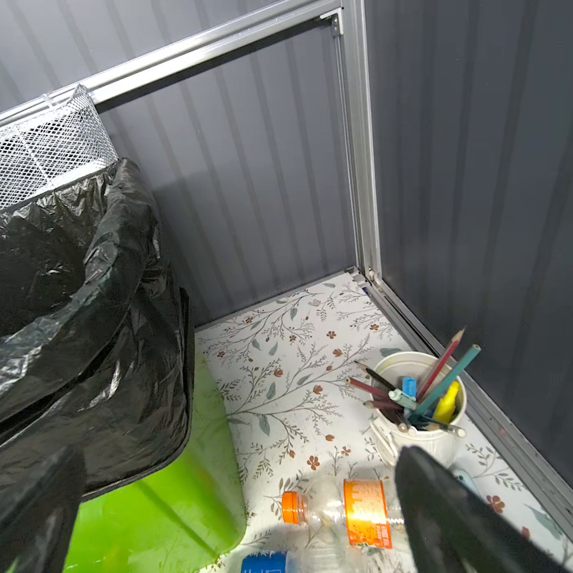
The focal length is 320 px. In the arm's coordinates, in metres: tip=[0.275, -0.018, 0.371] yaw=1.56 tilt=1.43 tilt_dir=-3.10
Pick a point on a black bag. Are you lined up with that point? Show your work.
Black bag: pixel (10, 347)
Spot straight below the gripper: below the image
Error right in the image ~ -0.104 m
Error up in the image ~ 0.056 m
Image right, in the arm's axes = (cos(yaw), sin(yaw)) = (cos(1.56), sin(1.56)) = (0.011, 1.000)
Image up, in the arm's axes = (-sin(yaw), cos(yaw)) = (-1.000, 0.011)
Move = error right * image right + error up * image up = -0.104 * (0.011, 1.000) + 0.056 * (-1.000, 0.011) = (-0.057, -0.103) m
Target = tip + move = (0.275, -0.018) + (-0.057, -0.103) = (0.218, -0.121) m
Length of the move = sqrt((-0.057)**2 + (-0.103)**2) = 0.118 m
Lined up (within 0.02 m)? 0.118 >= 0.02, so no
